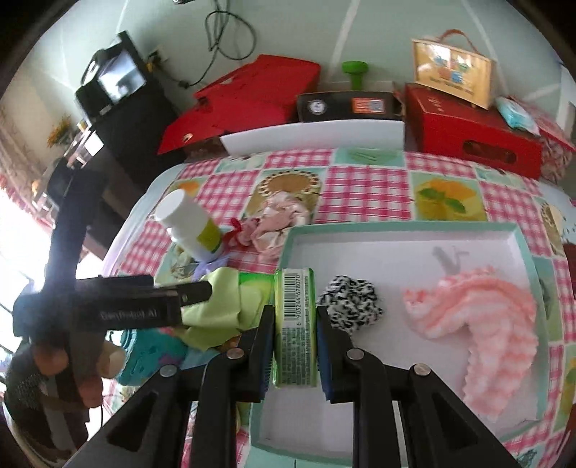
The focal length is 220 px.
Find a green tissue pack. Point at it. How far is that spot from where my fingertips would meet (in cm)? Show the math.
Where the fingertips would meet: pixel (294, 314), depth ≈ 12.9 cm
Green tissue pack: pixel (295, 324), depth ≈ 10.0 cm
Forward = object depth - fingertip depth = 10.0 - 12.9 = -2.9 cm
Right of the fingertips ≈ 0.1 cm
Down from the fingertips ≈ -0.3 cm
Distance = sqrt(forward^2 + right^2 + down^2) = sqrt((-2.9)^2 + 0.1^2 + (-0.3)^2) = 2.9 cm
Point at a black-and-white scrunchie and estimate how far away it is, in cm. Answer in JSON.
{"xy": [351, 302], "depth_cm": 18.0}
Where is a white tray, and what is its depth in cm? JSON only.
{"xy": [403, 252], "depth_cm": 21.9}
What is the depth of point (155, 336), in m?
0.178
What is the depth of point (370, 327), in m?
0.190
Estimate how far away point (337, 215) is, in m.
0.274
